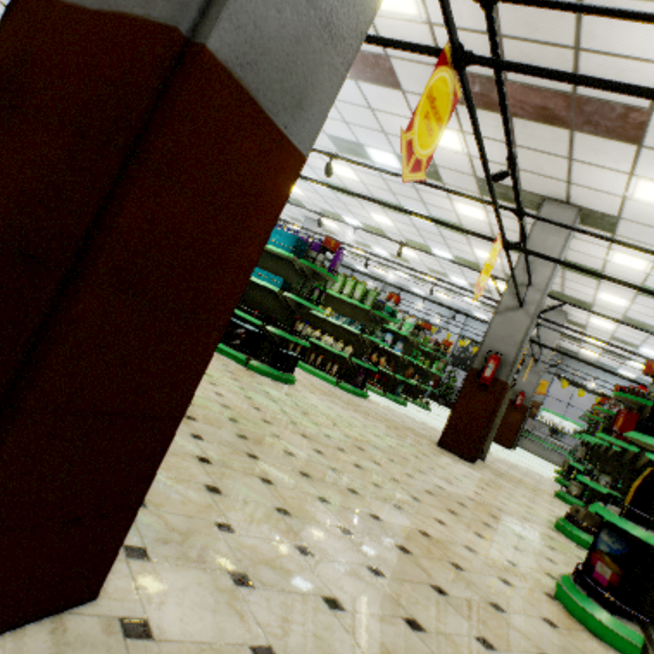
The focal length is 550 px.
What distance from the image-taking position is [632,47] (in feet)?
17.7

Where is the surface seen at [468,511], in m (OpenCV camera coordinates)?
(1.44, 1.85, 5.71)

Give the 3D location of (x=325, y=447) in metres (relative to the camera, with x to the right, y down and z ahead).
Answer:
(-0.01, 1.18, 5.59)

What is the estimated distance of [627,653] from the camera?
355 cm

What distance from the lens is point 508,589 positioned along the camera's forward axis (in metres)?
3.81

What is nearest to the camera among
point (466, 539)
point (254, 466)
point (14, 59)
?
point (14, 59)

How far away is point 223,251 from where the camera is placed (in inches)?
64.7

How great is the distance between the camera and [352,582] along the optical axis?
280 centimetres

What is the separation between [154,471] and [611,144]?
7.67m

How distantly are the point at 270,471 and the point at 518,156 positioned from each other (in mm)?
7200

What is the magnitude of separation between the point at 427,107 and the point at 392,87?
232 inches

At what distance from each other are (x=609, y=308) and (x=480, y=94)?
10263mm

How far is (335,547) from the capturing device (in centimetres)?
314

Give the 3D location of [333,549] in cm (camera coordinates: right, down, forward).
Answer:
(4, 120, 310)

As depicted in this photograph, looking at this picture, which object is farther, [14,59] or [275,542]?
[275,542]

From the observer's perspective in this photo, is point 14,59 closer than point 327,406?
Yes

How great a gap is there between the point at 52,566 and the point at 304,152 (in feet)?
4.64

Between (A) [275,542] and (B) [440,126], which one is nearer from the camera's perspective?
(A) [275,542]

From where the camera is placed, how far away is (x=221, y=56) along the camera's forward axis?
52.3 inches

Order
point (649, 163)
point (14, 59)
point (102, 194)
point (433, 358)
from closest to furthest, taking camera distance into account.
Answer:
point (102, 194) → point (14, 59) → point (649, 163) → point (433, 358)

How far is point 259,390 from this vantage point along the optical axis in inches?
283

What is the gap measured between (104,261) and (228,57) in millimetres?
591

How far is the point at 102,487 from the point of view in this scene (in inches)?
63.8
